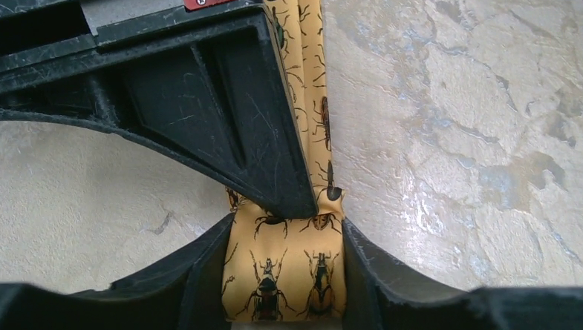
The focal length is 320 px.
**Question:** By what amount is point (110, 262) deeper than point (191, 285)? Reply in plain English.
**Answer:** My estimate is 7.1 cm.

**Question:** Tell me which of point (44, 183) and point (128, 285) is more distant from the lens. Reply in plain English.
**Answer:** Looks like point (44, 183).

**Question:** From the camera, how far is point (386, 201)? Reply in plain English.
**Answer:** 15.8 cm from the camera.

